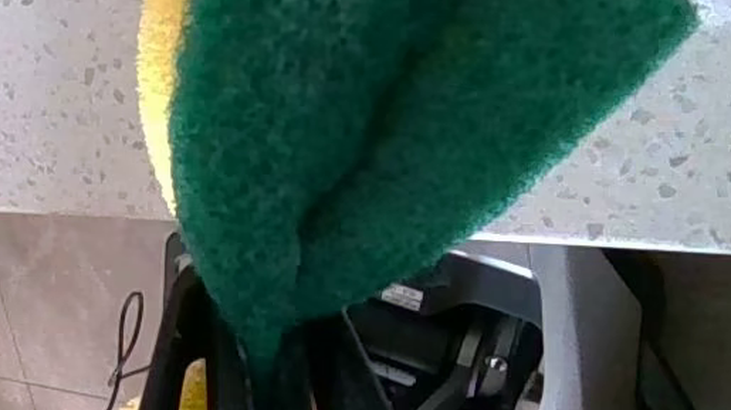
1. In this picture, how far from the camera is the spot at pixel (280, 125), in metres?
0.102 metres
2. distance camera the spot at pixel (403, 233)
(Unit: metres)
0.112 metres
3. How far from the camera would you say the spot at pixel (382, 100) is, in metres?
0.108 metres
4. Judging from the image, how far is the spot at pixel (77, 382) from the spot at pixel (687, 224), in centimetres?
146.8 centimetres
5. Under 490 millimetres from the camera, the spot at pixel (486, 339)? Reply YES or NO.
NO
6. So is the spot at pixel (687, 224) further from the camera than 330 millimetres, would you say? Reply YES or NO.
NO
